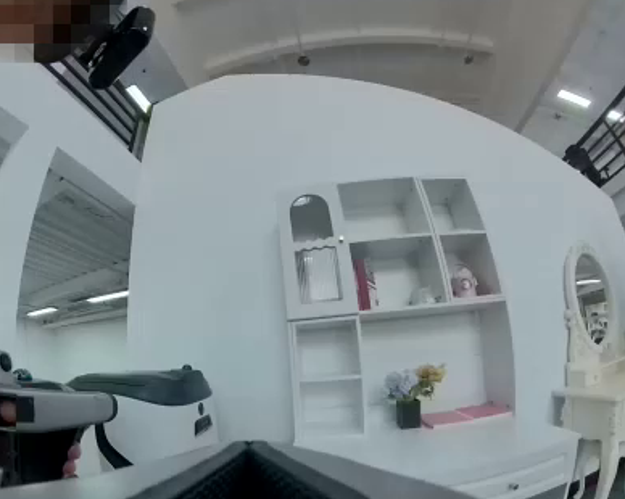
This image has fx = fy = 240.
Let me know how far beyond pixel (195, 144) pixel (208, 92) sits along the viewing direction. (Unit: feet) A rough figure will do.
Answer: 1 ft
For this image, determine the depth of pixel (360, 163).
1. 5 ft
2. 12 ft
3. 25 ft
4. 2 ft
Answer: 1.
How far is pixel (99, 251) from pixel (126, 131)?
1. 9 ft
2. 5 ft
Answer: 2.
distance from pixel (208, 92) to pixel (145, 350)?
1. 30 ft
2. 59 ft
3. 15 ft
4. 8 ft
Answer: 4.
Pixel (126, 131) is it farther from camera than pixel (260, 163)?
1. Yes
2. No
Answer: 1.
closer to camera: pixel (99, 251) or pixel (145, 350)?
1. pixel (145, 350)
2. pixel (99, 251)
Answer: 1.
